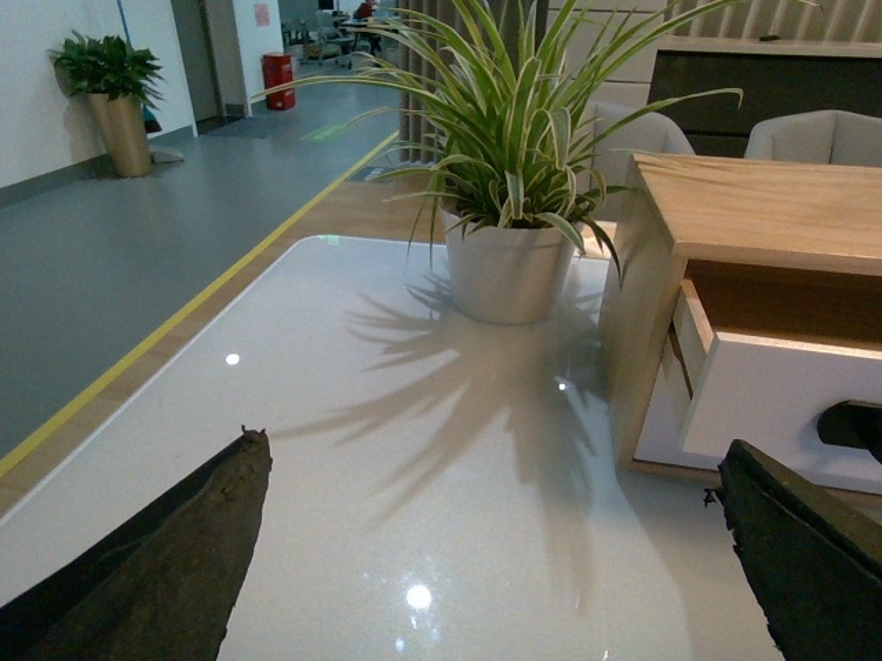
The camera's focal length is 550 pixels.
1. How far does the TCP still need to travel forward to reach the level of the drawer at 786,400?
157 millimetres
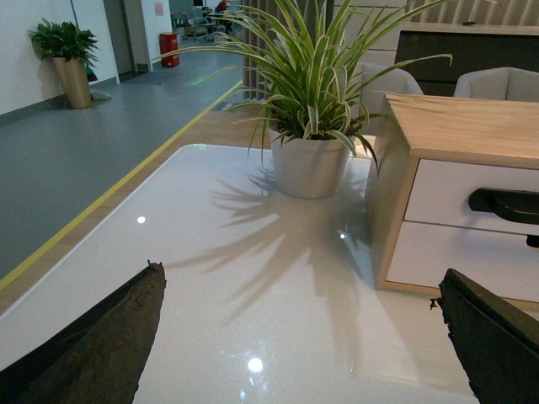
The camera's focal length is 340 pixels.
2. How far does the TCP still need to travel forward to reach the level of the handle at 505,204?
227 millimetres
